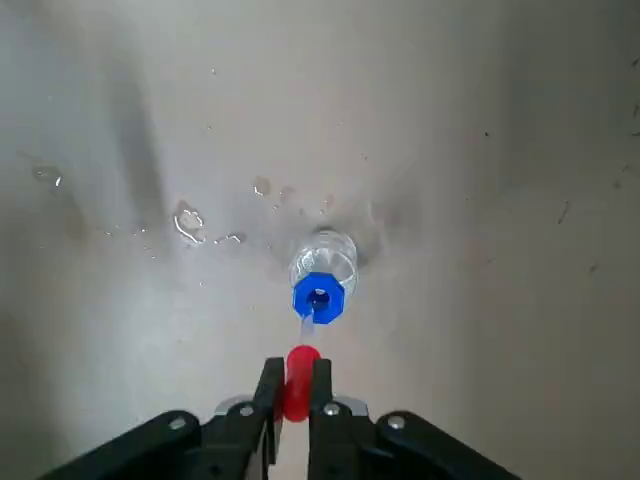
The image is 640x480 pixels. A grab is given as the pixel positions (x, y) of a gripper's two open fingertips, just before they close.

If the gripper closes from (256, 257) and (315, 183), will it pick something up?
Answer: No

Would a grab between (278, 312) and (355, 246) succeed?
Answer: Yes

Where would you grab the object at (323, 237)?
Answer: [[285, 268], [362, 287]]

